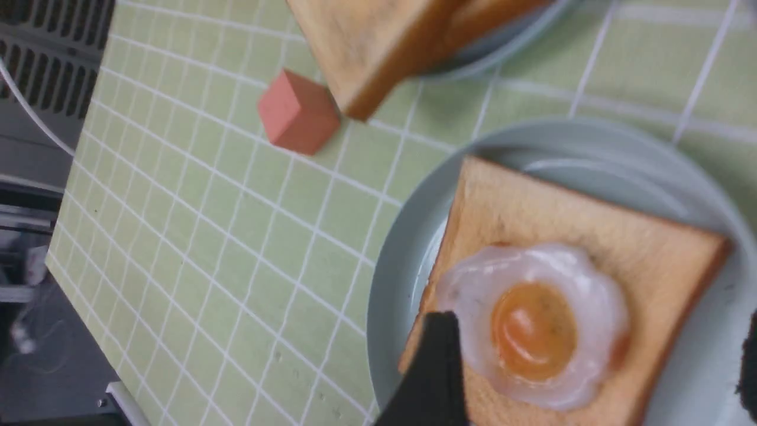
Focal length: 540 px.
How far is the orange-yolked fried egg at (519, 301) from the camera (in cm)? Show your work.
Real span: about 7.5 cm
Edges: (474, 256), (600, 382)
Apparent span = sqrt((600 - 474)^2 + (382 - 256)^2) = 178 px
Depth = focal length * real span / apparent span = 540 * 7.5 / 178 = 22.8 cm
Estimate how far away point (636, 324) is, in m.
0.205
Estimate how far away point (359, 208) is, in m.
0.336
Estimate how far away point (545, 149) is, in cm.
25.0
